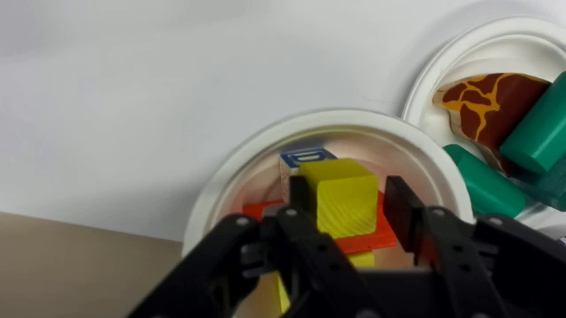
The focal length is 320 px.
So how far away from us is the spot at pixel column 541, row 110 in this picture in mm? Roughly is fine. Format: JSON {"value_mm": 205}
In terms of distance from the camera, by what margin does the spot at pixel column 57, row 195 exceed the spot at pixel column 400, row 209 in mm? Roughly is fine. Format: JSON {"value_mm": 54}
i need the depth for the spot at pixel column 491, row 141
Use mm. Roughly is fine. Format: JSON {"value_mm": 218}
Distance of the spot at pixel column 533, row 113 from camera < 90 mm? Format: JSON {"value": false}
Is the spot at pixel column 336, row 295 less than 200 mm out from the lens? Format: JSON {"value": true}
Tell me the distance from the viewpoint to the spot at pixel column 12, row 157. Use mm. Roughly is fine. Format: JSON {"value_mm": 191}
